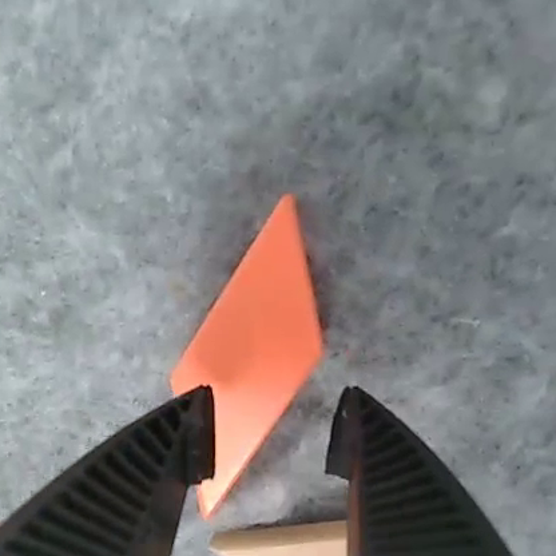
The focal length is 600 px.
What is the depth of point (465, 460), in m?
0.136
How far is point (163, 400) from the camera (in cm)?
14.9
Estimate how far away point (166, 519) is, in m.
0.103
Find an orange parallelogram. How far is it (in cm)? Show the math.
Pixel: (255, 348)
Edge pixels: (201, 326), (298, 388)
Size in the image = sqrt((298 - 201)^2 + (388 - 326)^2) = 115 px
Physical size: about 2.6 cm
Distance = focal length * physical size / size in the image = 600 * 2.6 / 115 = 13.6 cm
